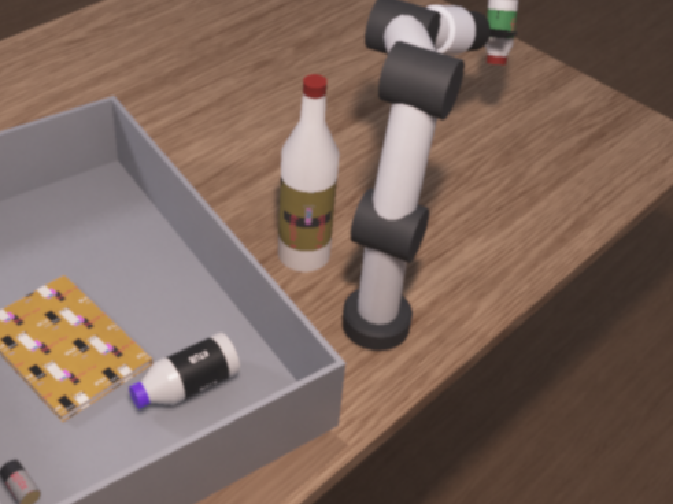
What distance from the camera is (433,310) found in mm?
1381

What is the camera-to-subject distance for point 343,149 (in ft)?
5.314

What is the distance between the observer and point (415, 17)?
1228 mm

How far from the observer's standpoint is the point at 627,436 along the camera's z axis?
233.0 centimetres

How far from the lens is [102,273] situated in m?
1.384

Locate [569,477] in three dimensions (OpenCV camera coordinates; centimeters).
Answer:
(51.6, 49.9, 224.0)

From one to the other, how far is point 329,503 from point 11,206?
40.30 inches

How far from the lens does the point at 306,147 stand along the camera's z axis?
1276 mm

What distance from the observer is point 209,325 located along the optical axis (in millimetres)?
1330

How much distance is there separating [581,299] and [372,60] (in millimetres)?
1112

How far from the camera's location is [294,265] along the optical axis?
141.1cm

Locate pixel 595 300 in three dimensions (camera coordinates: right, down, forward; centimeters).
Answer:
(68.0, 12.7, 263.3)

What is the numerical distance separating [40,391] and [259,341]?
0.281 metres

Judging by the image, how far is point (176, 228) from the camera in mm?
1444

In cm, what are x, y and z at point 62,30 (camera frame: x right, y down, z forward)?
(-50.3, -40.6, 181.3)
